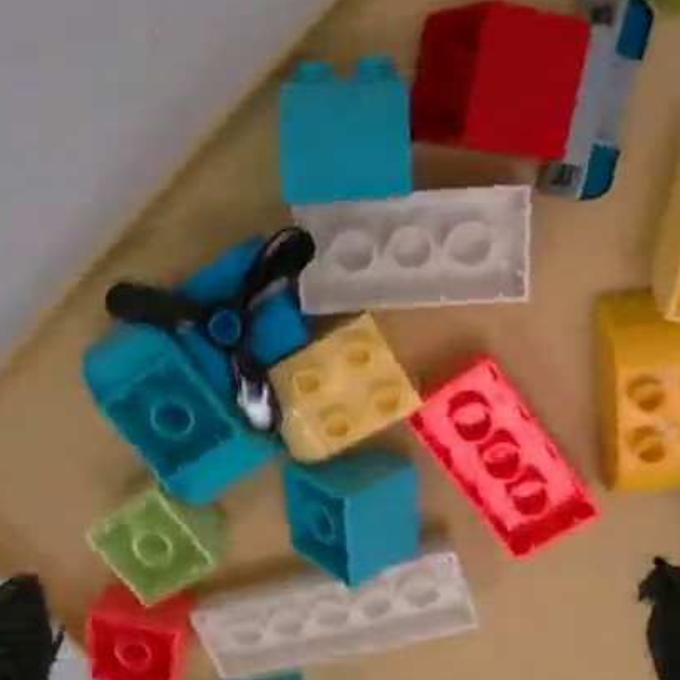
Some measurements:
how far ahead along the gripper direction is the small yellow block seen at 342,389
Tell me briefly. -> Approx. 0.100 metres.
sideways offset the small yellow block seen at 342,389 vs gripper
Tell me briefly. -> From here, 0.002 metres left.
